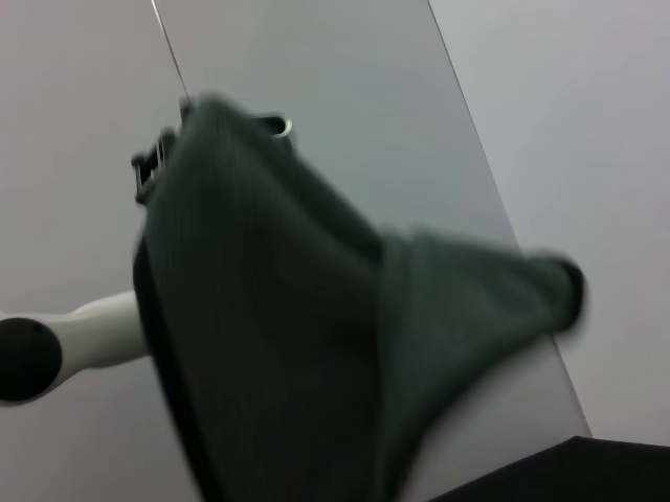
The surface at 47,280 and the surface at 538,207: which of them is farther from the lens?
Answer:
The surface at 538,207.
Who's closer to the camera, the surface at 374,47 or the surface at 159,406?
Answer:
The surface at 159,406.
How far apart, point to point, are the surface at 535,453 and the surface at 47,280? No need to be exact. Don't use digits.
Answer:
Sixty-six centimetres.
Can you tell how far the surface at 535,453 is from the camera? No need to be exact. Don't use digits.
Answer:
Eighty-eight centimetres.
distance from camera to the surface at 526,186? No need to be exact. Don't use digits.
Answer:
Eighty-seven centimetres.
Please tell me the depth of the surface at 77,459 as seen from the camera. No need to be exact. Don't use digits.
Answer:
Seventy centimetres.
